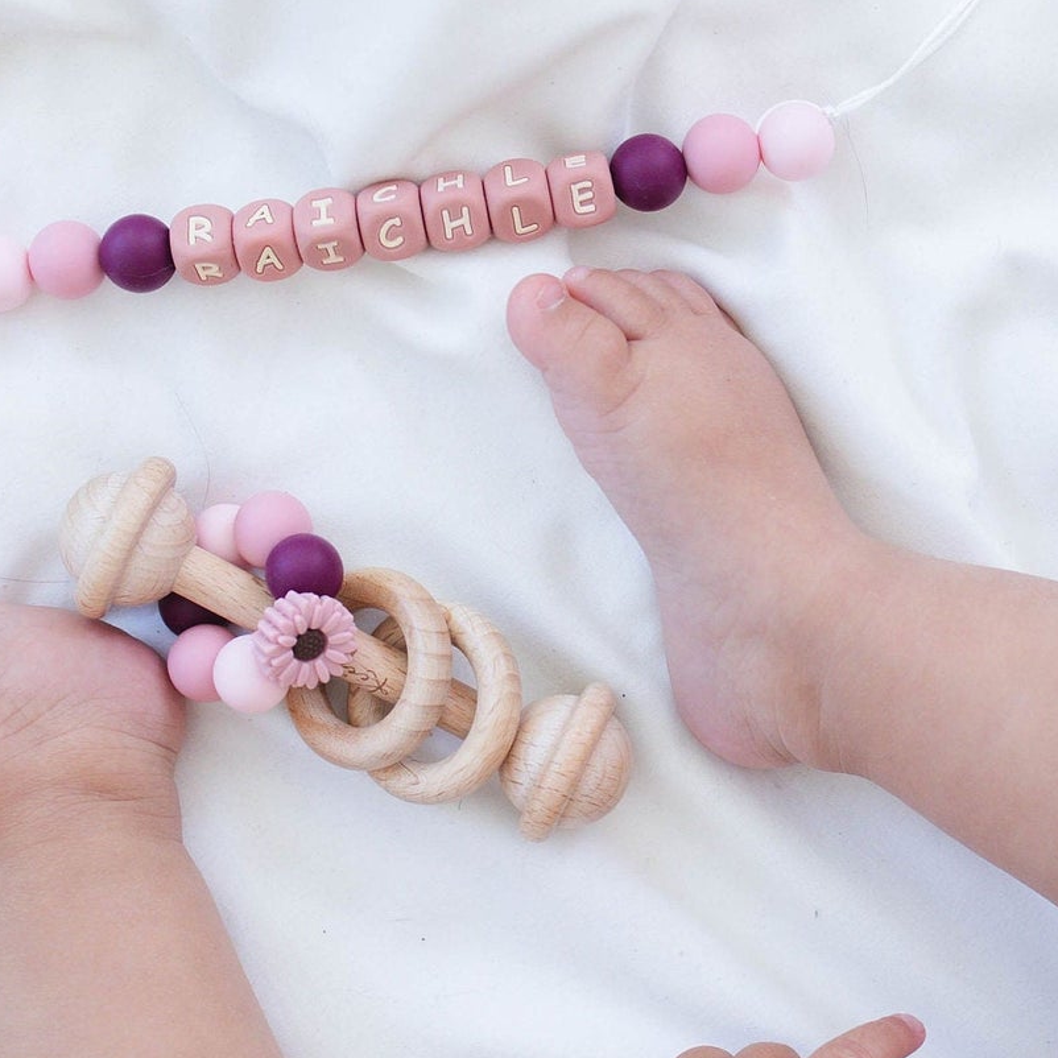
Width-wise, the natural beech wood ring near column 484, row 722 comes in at 3.7 cm.
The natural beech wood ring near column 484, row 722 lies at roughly 46.8 cm from the camera.
